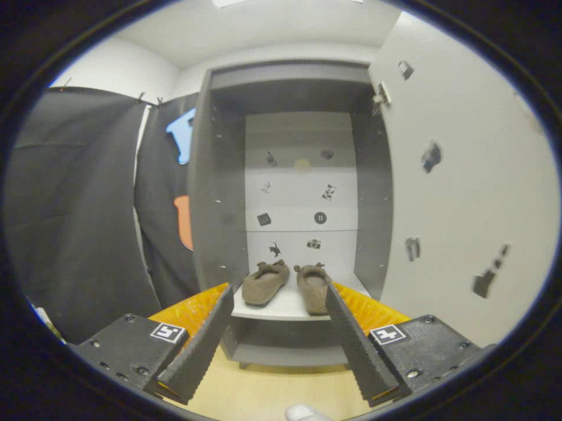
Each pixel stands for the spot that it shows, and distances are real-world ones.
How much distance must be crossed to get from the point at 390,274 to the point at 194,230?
38.0cm

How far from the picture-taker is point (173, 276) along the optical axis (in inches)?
32.74

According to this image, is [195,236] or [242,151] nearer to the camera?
[195,236]

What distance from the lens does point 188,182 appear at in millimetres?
312

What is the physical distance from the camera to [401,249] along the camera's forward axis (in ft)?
0.929

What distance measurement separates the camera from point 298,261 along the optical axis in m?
0.584

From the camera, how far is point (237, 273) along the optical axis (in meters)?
0.490

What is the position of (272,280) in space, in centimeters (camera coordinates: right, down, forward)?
(-1.9, 17.7, 39.8)

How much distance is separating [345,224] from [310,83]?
1.517 ft

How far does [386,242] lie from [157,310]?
1.236 m

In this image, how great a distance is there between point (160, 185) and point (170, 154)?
21.2 centimetres

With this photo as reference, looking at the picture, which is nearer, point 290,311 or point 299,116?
point 290,311

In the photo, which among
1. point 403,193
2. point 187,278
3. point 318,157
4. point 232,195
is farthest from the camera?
point 187,278

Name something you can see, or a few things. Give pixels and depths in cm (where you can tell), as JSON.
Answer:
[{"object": "open door", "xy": [461, 193]}, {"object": "shoe cabinet", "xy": [218, 193], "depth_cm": 40.4}]

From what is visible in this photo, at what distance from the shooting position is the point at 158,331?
0.061 m

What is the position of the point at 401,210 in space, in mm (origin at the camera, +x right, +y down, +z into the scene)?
(212, -3, 292)

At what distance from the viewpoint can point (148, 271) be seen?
85.7cm

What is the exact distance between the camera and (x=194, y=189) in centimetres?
31.0
